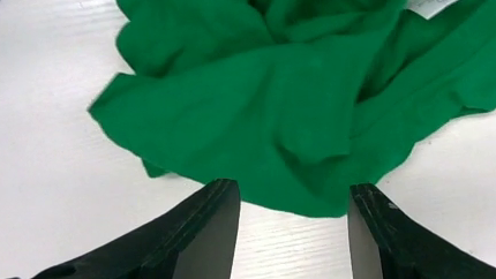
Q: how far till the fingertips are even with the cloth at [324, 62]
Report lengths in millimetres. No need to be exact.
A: 70 mm
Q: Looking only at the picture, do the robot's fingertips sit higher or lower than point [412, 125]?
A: lower
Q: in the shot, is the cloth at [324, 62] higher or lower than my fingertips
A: higher
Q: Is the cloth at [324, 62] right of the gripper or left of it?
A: right
